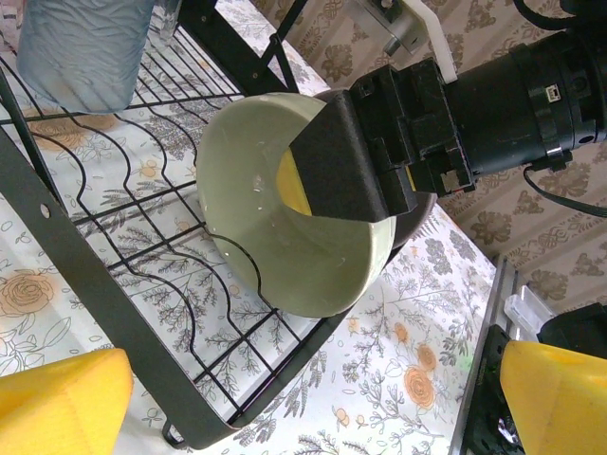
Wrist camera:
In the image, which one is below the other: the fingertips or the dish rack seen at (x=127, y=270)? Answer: The fingertips.
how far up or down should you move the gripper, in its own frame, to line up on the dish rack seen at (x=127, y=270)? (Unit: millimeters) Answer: 71 mm down.
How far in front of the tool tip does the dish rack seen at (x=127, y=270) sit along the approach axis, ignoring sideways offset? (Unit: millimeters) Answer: Around 155 mm.
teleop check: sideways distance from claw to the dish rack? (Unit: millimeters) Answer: 131 mm to the left.
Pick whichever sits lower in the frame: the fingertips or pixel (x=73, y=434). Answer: Pixel (x=73, y=434).
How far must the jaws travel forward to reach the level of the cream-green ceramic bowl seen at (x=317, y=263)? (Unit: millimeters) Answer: Around 169 mm.
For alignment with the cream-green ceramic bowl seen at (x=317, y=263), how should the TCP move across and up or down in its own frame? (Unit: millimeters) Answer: 5 mm to the right and 73 mm down.
